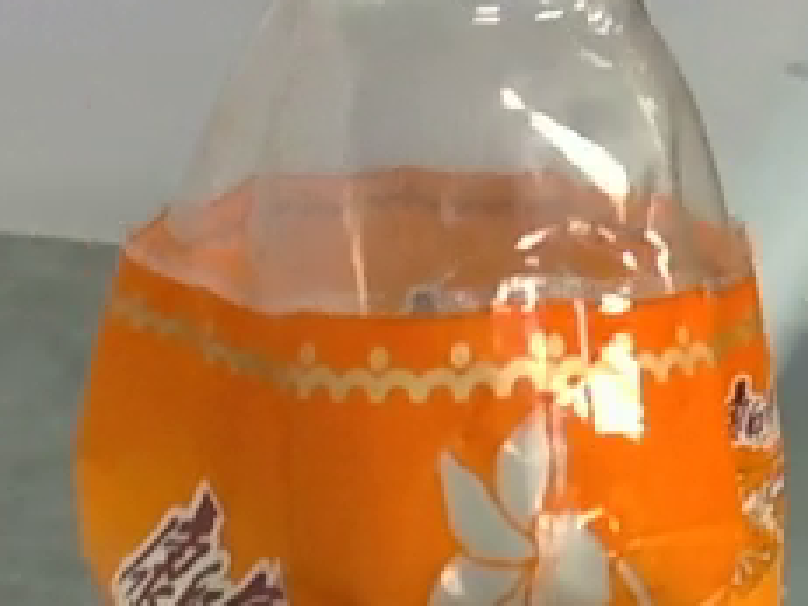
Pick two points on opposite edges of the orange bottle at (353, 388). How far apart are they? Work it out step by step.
Actual span ≈ 4.9 cm
Opposite edges: (89, 388), (771, 388)
Span in pixels = 771 − 89 = 682 px
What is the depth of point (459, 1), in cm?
9.2
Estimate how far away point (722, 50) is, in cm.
78.6
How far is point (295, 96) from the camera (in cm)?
9.2
